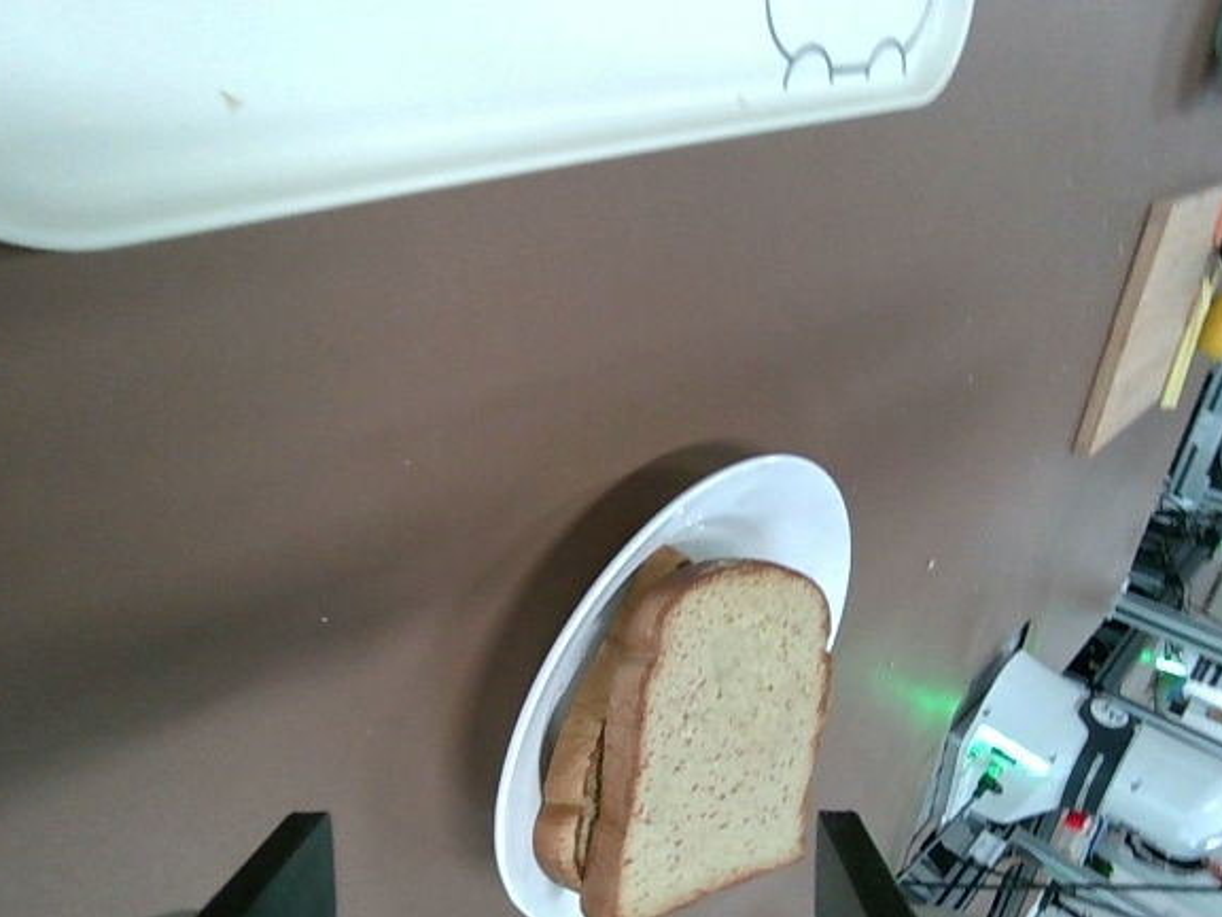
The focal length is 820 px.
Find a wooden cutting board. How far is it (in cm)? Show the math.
Pixel: (1176, 253)
Endpoints: (1092, 452), (1205, 189)
Apparent size = sqrt((1205 - 1092)^2 + (452 - 189)^2) = 286 px
Actual size ≈ 25.6 cm
Depth = focal length * actual size / apparent size = 820 * 25.6 / 286 = 73.4 cm
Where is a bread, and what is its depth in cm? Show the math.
Pixel: (718, 701)
Endpoints: (689, 900), (737, 561)
Apparent size = sqrt((737 - 689)^2 + (900 - 561)^2) = 342 px
Actual size ≈ 14.0 cm
Depth = focal length * actual size / apparent size = 820 * 14.0 / 342 = 33.6 cm
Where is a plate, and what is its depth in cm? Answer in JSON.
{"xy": [771, 508], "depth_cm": 35.3}
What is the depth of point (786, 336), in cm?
35.6
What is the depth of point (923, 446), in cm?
52.1
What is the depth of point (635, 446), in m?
0.308
